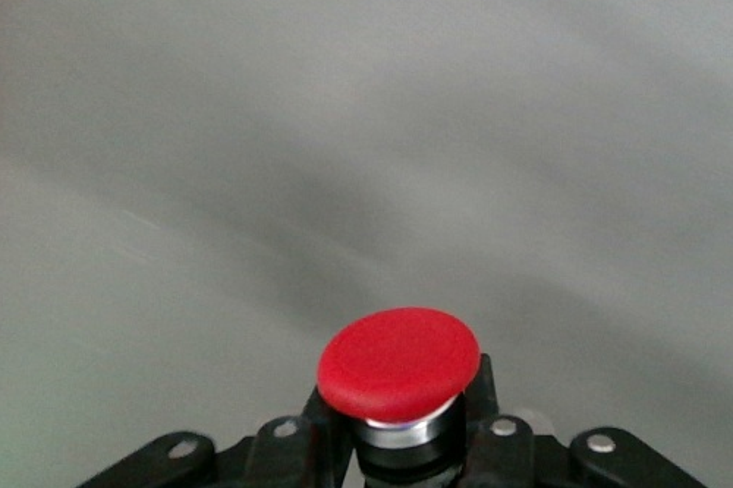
<question>The red button near [395, 364] width in centimetres?</question>
<answer>3.7</answer>
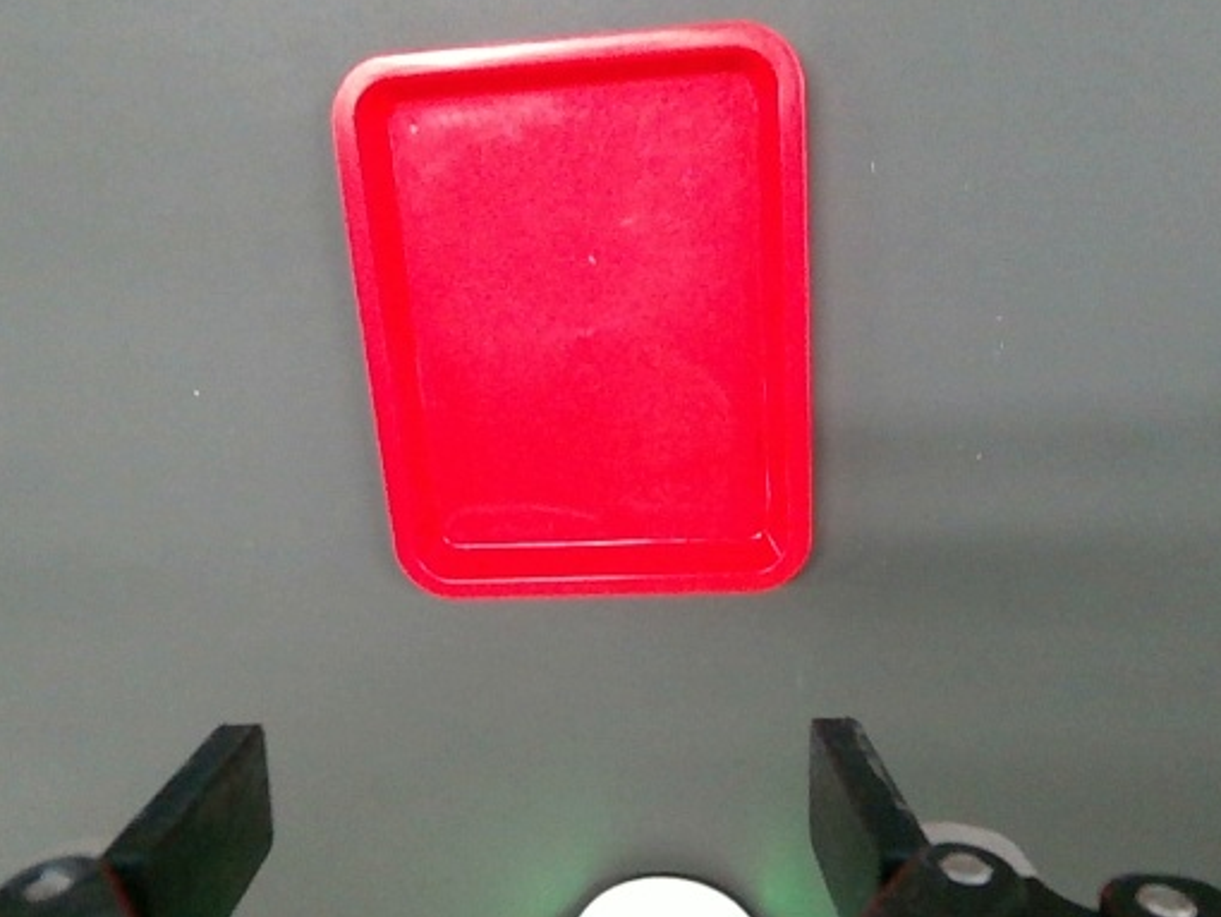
<question>The red tray near [575, 207] width in centimetres?</question>
<answer>26.6</answer>
